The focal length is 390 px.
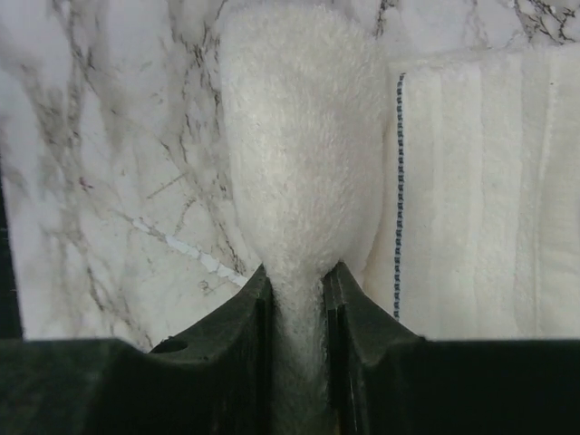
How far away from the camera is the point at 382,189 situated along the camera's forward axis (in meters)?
0.154

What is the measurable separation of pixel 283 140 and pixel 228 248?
0.105m

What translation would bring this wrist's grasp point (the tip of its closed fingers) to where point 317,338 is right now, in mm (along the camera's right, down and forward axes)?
(2, 15, -39)

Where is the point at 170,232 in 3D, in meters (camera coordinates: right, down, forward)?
(-0.068, 0.009, 0.234)

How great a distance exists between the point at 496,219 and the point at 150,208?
18.9cm

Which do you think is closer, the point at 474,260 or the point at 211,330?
the point at 211,330

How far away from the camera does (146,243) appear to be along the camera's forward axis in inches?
9.46

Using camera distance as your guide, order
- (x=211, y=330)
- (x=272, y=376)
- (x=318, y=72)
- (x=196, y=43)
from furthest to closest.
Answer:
(x=196, y=43) → (x=318, y=72) → (x=272, y=376) → (x=211, y=330)

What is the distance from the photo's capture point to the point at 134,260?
242mm

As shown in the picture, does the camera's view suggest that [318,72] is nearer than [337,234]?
No

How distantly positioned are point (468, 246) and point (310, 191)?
0.242 ft

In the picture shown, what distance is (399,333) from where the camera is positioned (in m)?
0.078

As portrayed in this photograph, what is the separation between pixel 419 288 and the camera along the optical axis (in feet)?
0.528

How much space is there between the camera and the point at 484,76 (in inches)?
5.95

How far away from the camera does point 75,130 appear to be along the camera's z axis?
0.912ft

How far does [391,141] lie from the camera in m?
0.163

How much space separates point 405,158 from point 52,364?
0.148 metres

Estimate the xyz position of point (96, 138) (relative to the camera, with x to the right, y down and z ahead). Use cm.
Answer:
(-12.7, -5.2, 26.9)

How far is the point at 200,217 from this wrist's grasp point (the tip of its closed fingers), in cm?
9.8

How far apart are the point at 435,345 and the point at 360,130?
11.9cm

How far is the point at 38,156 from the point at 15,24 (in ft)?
0.382

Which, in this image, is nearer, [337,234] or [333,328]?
[333,328]

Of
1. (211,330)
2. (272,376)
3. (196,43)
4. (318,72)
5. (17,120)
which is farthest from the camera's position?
(17,120)

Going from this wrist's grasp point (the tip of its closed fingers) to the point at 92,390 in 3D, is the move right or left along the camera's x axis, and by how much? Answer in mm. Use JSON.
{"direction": "left", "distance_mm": 23}

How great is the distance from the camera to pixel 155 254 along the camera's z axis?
23.7 cm

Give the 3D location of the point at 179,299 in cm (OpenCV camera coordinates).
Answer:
(-6.1, 4.6, 22.6)

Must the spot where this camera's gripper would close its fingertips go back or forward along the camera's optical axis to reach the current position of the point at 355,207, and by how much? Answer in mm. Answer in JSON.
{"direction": "back", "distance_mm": 20}
